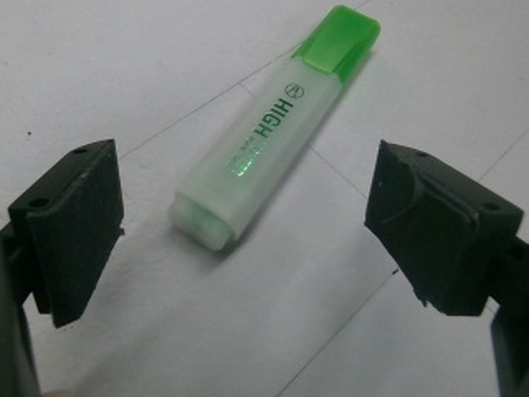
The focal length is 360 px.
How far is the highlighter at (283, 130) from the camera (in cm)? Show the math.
Actual size ≈ 2.4 cm
Edges: (249, 105), (304, 145)
Size in the image = √((304 - 249)² + (145 - 105)²) = 68 px
Depth = focal length · actual size / size in the image = 360 · 2.4 / 68 = 12.7 cm
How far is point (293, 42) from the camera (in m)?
0.162
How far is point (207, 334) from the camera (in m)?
0.107
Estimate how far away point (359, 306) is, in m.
0.112
